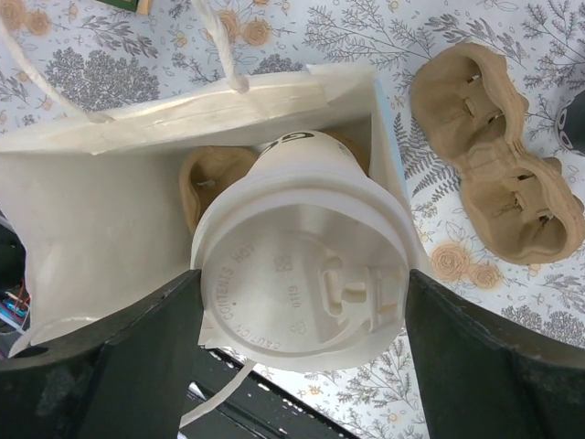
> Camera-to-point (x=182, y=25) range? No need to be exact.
roughly 463 mm
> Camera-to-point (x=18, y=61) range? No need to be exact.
roughly 506 mm
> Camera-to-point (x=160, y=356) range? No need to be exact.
roughly 101 mm
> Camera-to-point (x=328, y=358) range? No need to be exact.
roughly 148 mm
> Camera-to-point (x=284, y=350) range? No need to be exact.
roughly 146 mm
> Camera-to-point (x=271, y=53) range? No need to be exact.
roughly 446 mm
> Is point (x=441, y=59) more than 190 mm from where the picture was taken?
yes
